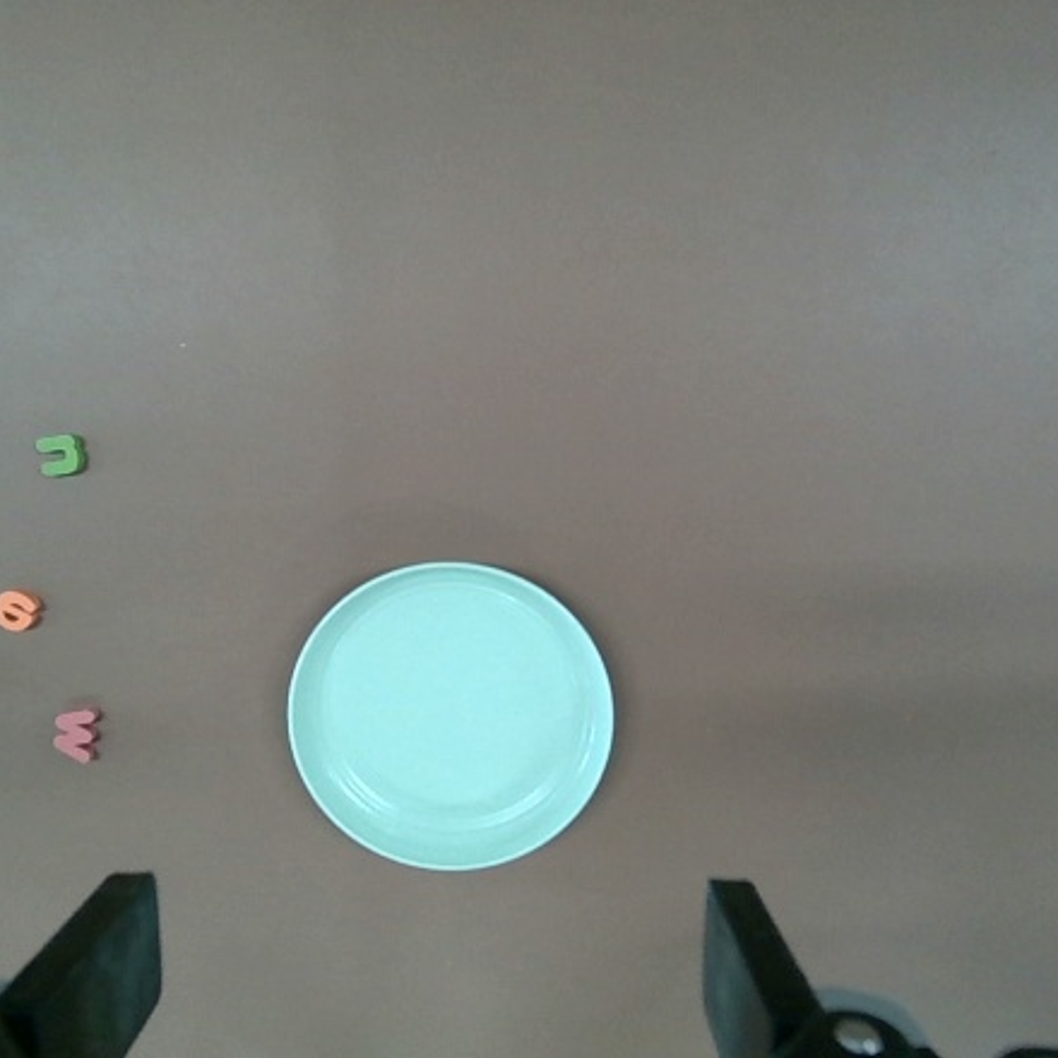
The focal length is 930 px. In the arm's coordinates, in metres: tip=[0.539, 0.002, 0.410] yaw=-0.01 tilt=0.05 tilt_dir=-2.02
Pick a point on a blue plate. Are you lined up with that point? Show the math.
Blue plate: pixel (450, 703)
Where the gripper would land: (492, 548)
Gap right in the picture ≈ -0.028 m
Gap up in the picture ≈ -0.098 m
Picture right, in the arm's axes = (cos(yaw), sin(yaw)) = (cos(-0.01), sin(-0.01)) = (1.000, -0.010)
Picture up, in the arm's axes = (-sin(yaw), cos(yaw)) = (0.010, 1.000)
Move = gap right * picture right + gap up * picture up = -0.028 * (1.000, -0.010) + (-0.098) * (0.010, 1.000) = (-0.029, -0.098) m
Goal = tip + move = (0.539, 0.002) + (-0.029, -0.098) = (0.510, -0.096) m
Distance to move = sqrt((-0.029)^2 + (-0.098)^2) = 0.102 m
Lined up (within 0.02 m)? 0.102 >= 0.02, so no
